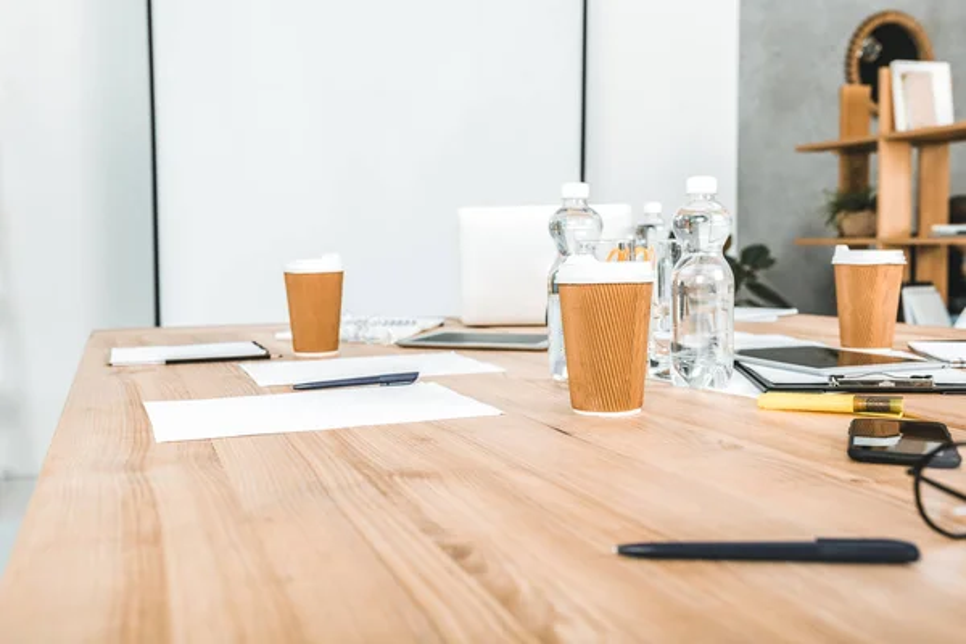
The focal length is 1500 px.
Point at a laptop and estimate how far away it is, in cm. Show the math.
Pixel: (516, 261)
Edge pixels: (461, 297), (628, 205)
Size in pixels = √((628 - 461)² + (297 - 205)²) = 191 px
True size ≈ 26.0 cm
Depth = focal length × true size / size in pixels = 1500 × 26.0 / 191 = 204.2 cm
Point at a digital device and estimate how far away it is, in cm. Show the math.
Pixel: (833, 361)
Edge pixels: (736, 356), (942, 366)
Size in pixels = √((942 - 736)² + (366 - 356)²) = 206 px
True size ≈ 19.1 cm
Depth = focal length × true size / size in pixels = 1500 × 19.1 / 206 = 139.1 cm
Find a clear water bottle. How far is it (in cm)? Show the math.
Pixel: (702, 292)
Edge pixels: (702, 177), (702, 388)
Size in pixels = 388 - 177 = 211 px
True size ≈ 19.5 cm
Depth = focal length × true size / size in pixels = 1500 × 19.5 / 211 = 138.6 cm
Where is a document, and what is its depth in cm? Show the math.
Pixel: (309, 412)
Edge pixels: (152, 422), (496, 409)
Size in pixels = √((496 - 152)² + (422 - 409)²) = 344 px
True size ≈ 28.1 cm
Depth = focal length × true size / size in pixels = 1500 × 28.1 / 344 = 122.5 cm
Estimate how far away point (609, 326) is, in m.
1.17
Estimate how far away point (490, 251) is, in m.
2.04
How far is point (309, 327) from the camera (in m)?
1.67
